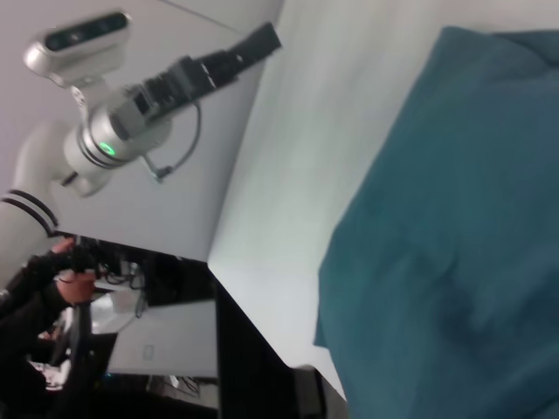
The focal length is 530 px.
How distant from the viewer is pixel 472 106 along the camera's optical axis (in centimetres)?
34.2

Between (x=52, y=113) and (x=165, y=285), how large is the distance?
1186 millimetres

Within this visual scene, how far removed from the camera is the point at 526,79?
315 millimetres

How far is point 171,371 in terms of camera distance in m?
1.837

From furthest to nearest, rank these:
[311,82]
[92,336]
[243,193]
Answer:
[92,336] → [243,193] → [311,82]

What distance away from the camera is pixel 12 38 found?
790mm

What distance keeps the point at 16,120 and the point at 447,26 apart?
2.173 feet

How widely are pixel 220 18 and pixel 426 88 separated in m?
0.588

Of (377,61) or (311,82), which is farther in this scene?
(311,82)

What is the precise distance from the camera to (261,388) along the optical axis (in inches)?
31.88

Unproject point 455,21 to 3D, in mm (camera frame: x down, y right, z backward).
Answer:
(-148, 132, -413)

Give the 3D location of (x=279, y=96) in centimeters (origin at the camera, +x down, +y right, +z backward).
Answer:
(-16.4, -0.6, -74.5)

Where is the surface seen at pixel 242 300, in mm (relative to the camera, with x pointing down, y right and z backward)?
(116, -55, -701)

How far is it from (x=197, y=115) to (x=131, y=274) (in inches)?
46.66

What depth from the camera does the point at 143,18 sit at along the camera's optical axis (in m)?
0.853

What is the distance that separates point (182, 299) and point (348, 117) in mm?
1554

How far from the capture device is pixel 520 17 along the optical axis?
0.350 m

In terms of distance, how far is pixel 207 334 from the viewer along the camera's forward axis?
182.8 centimetres

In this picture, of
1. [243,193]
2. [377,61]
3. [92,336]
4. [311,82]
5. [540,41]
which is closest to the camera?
[540,41]

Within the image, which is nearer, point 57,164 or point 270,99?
point 57,164

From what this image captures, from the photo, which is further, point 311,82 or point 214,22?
point 214,22

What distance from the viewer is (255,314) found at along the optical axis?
64.9cm

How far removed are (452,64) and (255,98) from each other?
0.503 meters
